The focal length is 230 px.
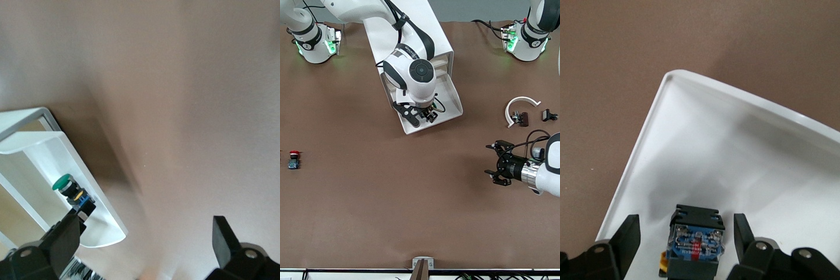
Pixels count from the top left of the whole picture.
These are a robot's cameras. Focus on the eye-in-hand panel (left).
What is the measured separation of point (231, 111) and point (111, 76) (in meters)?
0.181

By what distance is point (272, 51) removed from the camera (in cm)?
19.6

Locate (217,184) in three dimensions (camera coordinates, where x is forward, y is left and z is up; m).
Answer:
(0.340, -0.120, -0.068)

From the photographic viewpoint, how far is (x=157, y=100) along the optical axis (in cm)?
31.3

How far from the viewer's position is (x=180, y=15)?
227 millimetres

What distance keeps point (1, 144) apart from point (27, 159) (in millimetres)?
112

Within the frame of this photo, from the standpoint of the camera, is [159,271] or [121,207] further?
[159,271]

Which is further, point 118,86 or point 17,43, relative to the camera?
point 17,43

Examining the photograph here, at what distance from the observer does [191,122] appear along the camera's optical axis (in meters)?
0.300

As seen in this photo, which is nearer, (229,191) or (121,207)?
(229,191)

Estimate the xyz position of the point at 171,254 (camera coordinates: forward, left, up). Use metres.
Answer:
(0.614, -0.086, -0.317)

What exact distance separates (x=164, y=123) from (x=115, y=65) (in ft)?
0.353

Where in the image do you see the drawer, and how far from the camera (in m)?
(41, 169), 0.541 m

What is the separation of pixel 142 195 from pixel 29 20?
38.1 centimetres

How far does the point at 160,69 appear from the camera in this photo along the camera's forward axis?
280 mm

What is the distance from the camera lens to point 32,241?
54.8 cm

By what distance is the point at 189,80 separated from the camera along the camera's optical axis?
0.265 meters

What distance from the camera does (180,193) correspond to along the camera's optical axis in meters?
0.411
